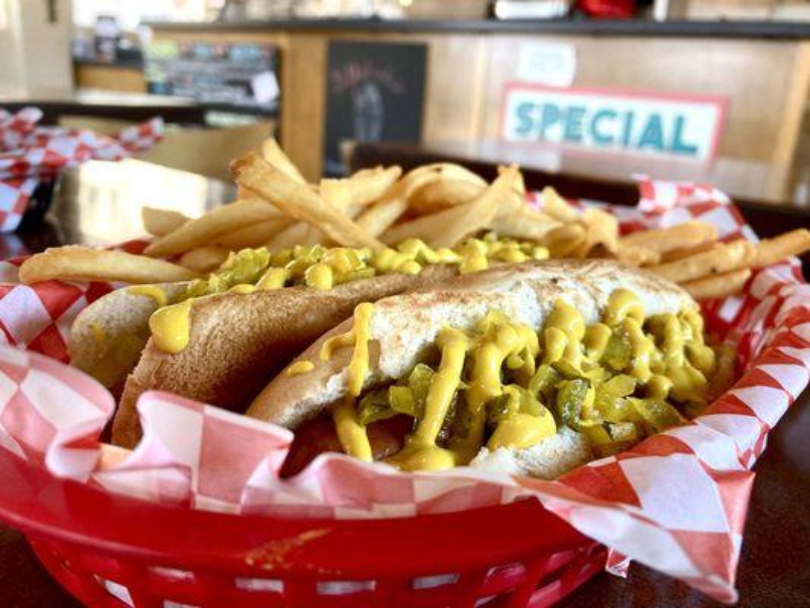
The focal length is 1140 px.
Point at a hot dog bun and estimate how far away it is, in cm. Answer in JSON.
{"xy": [462, 312], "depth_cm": 36.1}
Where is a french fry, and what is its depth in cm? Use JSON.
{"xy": [99, 266], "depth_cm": 38.9}
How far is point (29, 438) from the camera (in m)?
0.325
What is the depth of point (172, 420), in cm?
31.9
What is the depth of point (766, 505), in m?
0.366
